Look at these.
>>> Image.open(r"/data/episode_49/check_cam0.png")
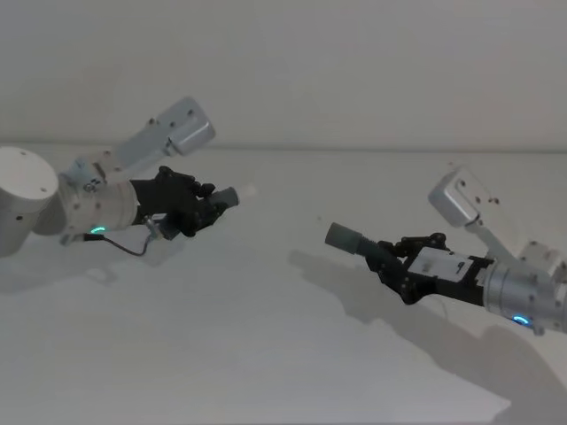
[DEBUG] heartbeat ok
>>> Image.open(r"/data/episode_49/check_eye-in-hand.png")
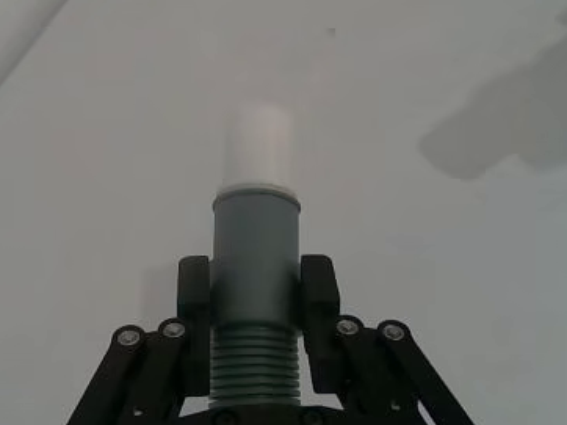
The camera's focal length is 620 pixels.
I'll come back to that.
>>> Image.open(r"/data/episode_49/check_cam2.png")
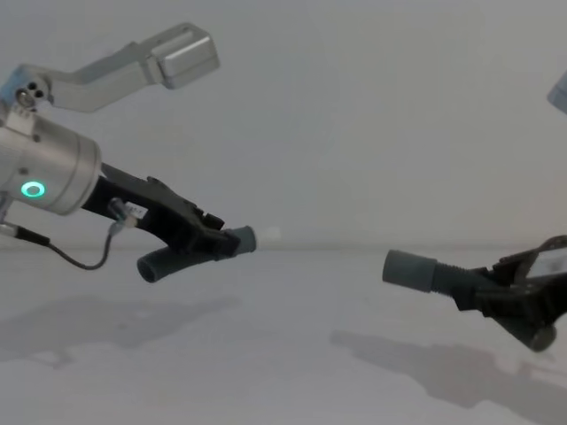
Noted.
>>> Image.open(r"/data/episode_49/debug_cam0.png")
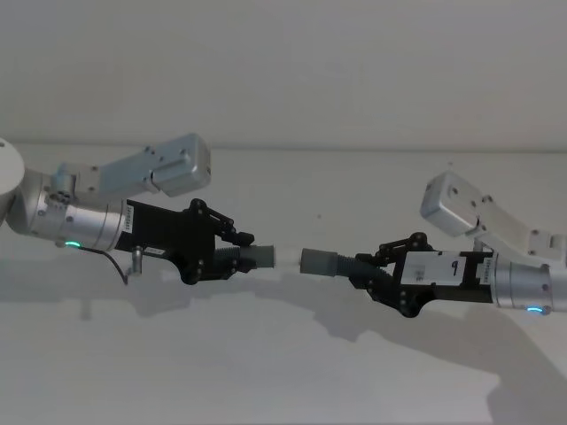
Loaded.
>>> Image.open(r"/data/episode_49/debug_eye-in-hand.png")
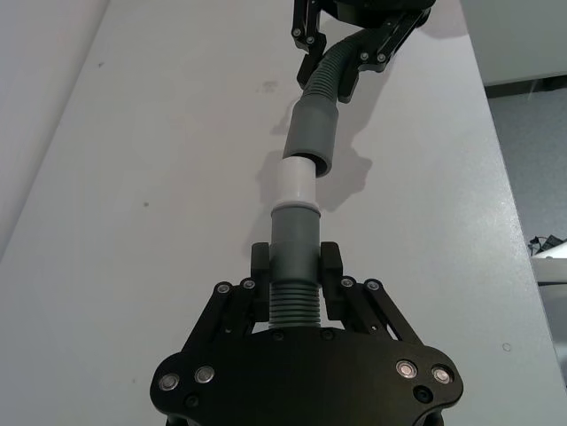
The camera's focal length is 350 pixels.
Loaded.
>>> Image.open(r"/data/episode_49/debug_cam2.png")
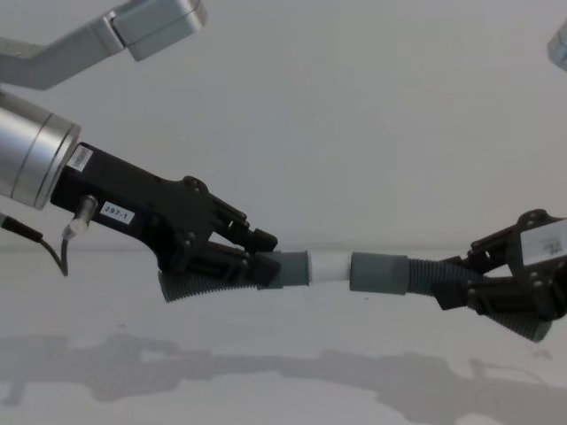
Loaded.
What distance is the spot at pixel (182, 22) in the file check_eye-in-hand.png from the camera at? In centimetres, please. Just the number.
28.4
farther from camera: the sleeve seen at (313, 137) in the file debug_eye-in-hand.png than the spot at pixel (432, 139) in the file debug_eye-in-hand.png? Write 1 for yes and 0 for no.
0
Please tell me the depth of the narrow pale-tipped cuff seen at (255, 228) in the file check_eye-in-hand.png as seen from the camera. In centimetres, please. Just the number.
15.0
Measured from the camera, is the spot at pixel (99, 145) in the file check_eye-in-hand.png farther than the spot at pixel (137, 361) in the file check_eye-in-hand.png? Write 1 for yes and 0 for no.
1
